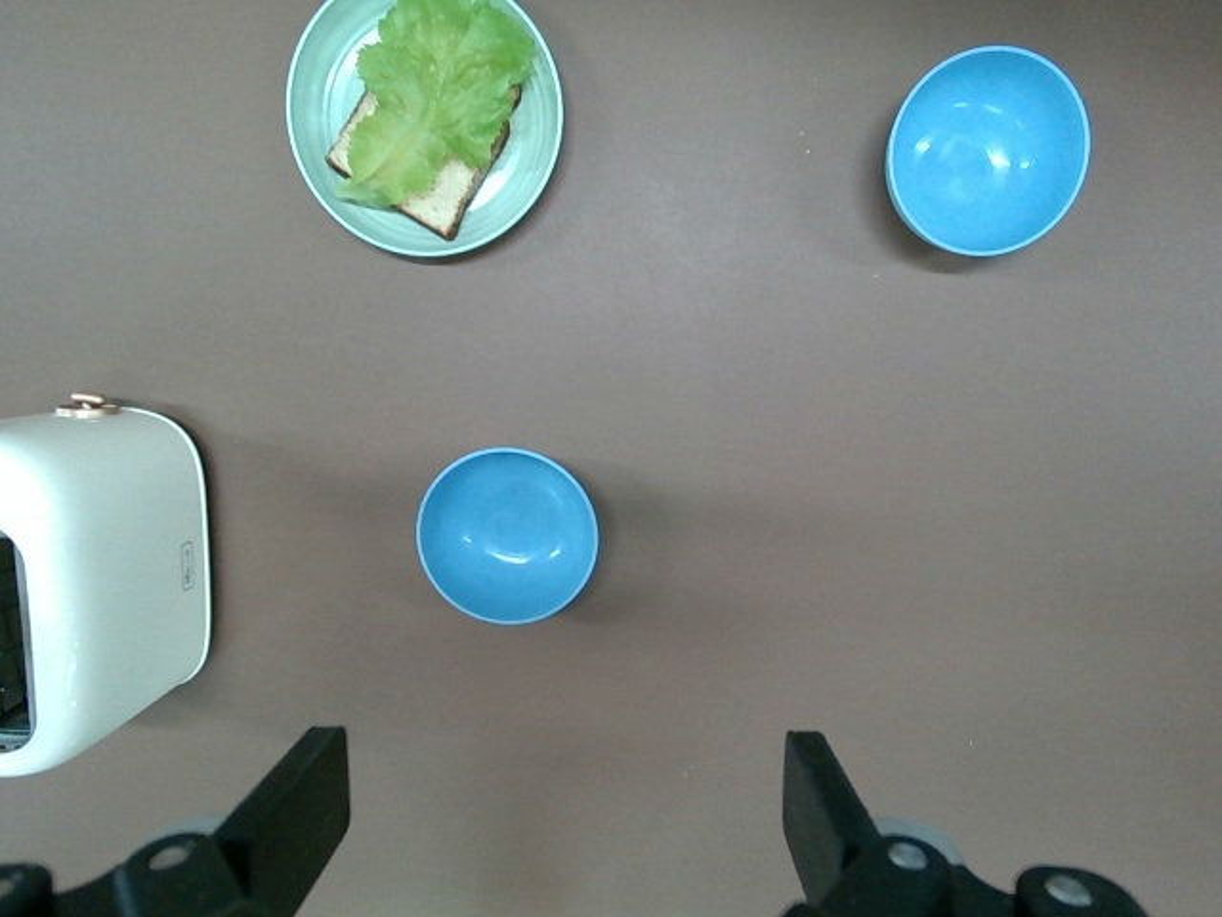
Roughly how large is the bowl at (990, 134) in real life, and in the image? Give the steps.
Real span ≈ 13.5 cm
Opposite edges: (988, 46), (988, 255)
Apparent span = 255 - 46 = 209 px
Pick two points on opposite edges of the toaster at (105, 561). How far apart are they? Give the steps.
Real span ≈ 24.4 cm
Opposite edges: (105, 400), (105, 736)
Apparent span = 736 - 400 = 336 px
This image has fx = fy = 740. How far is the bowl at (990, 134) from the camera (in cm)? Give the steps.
Distance = focal length × real span / apparent span = 740 × 13.5 / 209 = 47.8 cm
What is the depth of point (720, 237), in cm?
55.2
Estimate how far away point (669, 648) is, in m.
0.612
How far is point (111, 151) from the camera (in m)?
0.555
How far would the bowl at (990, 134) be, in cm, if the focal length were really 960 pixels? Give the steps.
Distance = focal length × real span / apparent span = 960 × 13.5 / 209 = 62.0 cm
